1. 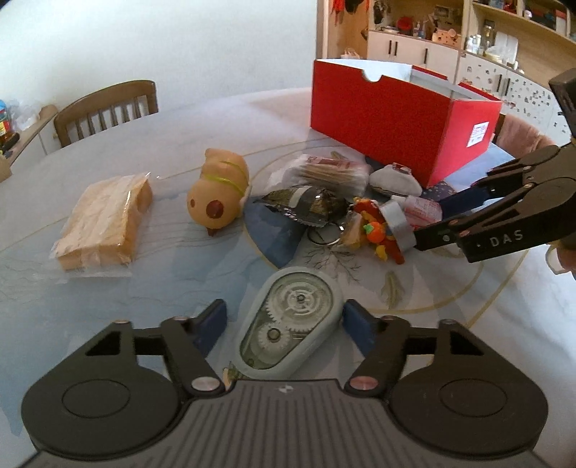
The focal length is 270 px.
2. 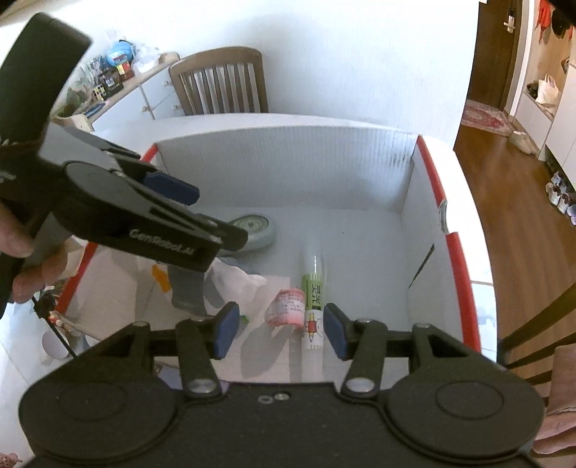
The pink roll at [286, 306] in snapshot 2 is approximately 3 centimetres in width.
